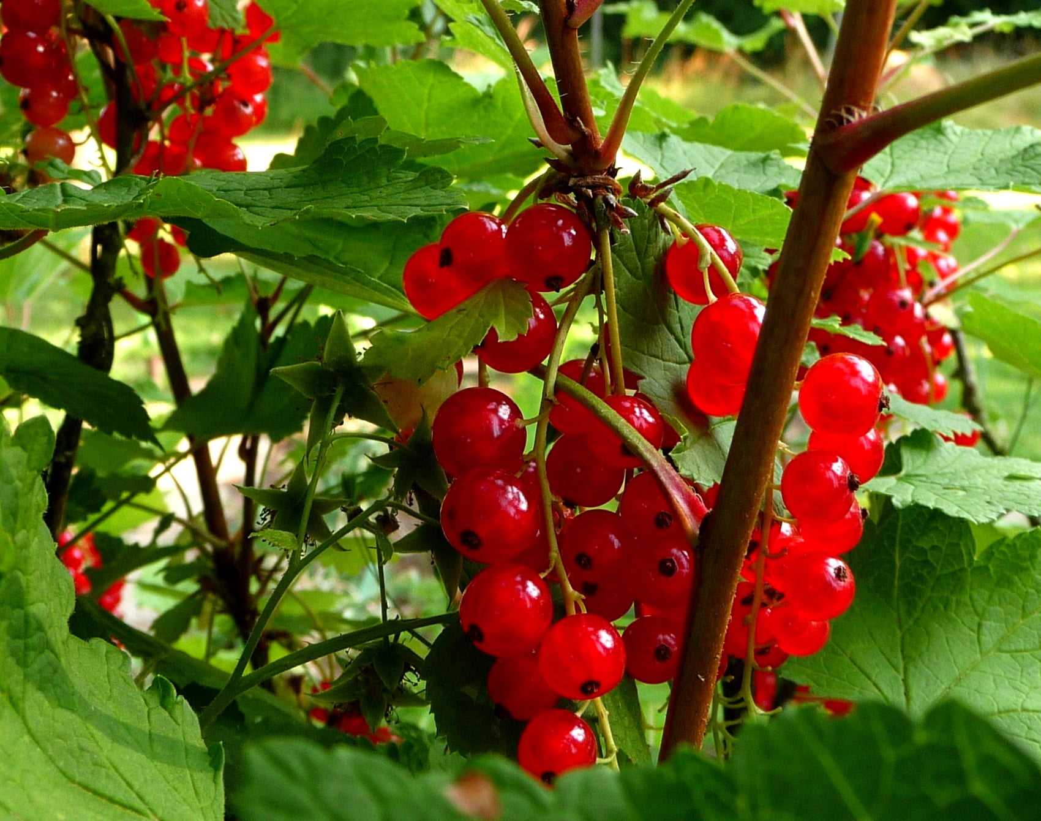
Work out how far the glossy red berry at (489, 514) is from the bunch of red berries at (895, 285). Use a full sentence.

The distance of the glossy red berry at (489, 514) from the bunch of red berries at (895, 285) is about 11.1 centimeters.

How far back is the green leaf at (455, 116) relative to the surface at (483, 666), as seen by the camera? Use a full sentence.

Along the optical axis, the green leaf at (455, 116) is offset behind the surface at (483, 666) by 5.4 centimeters.

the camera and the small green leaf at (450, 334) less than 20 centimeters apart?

yes

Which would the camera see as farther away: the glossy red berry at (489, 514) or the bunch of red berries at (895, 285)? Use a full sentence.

Of the glossy red berry at (489, 514) and the bunch of red berries at (895, 285), the one with the larger depth is the bunch of red berries.

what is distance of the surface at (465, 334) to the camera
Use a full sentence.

The surface at (465, 334) has a depth from the camera of 14.3 centimeters.

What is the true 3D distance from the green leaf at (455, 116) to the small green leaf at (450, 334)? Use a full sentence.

Measured point to point, the green leaf at (455, 116) and the small green leaf at (450, 334) are 7.3 centimeters apart.

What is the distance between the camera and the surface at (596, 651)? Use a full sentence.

The camera is separated from the surface at (596, 651) by 13.8 centimeters.

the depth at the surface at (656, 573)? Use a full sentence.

The surface at (656, 573) lies at roughly 14.6 centimeters from the camera.

